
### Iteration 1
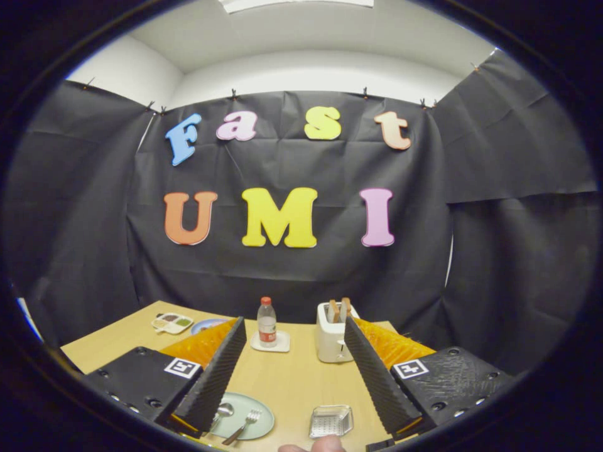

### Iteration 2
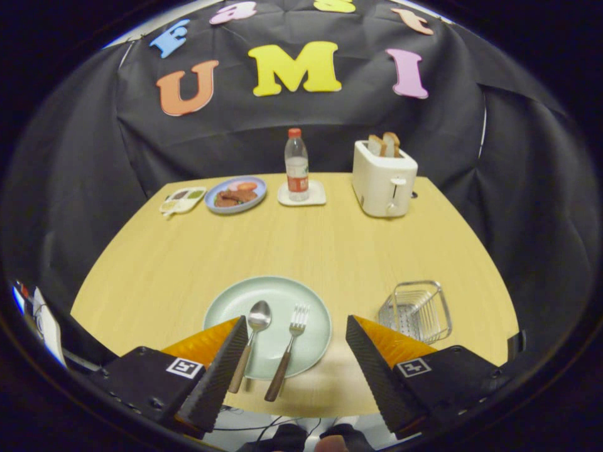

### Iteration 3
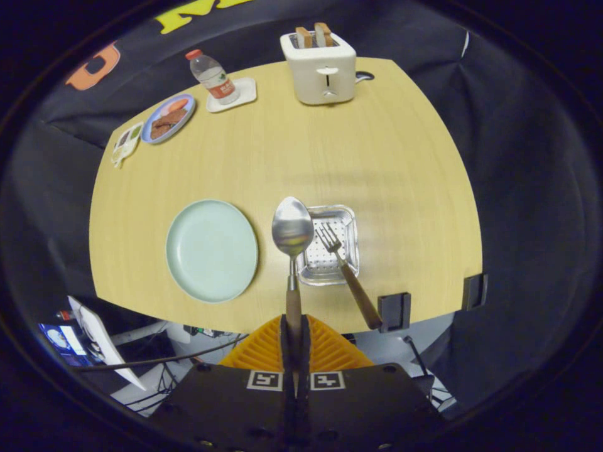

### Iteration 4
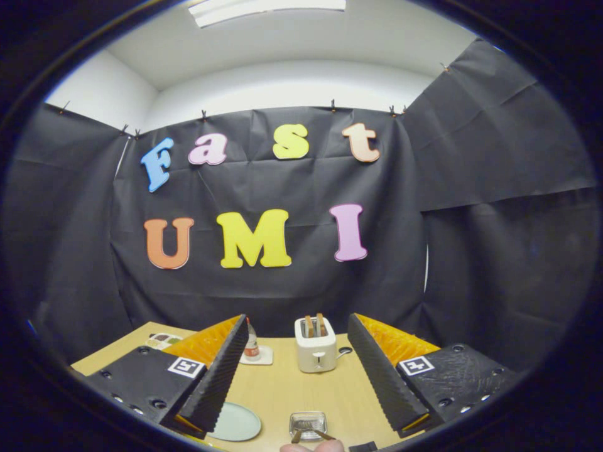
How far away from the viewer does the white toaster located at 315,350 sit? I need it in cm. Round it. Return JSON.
{"result_cm": 47}

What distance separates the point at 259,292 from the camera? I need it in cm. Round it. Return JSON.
{"result_cm": 89}

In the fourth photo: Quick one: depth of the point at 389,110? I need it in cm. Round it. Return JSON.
{"result_cm": 109}

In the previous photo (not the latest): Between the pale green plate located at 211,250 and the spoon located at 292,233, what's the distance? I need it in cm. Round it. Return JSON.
{"result_cm": 24}

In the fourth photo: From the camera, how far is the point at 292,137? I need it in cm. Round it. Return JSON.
{"result_cm": 104}

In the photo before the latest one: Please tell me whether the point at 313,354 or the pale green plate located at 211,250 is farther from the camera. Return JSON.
{"result": "pale green plate located at 211,250"}

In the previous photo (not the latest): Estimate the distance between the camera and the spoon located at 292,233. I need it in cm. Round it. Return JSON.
{"result_cm": 17}

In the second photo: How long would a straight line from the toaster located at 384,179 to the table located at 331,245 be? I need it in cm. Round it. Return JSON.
{"result_cm": 21}

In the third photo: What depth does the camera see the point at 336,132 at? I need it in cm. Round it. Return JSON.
{"result_cm": 35}

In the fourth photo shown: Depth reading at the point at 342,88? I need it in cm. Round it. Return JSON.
{"result_cm": 113}

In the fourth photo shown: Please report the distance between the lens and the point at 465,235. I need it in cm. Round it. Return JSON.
{"result_cm": 61}

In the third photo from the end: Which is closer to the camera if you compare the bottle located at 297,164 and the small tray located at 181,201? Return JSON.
{"result": "bottle"}

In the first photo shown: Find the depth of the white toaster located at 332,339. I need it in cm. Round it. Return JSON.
{"result_cm": 46}

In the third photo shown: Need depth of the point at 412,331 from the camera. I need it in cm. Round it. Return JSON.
{"result_cm": 89}

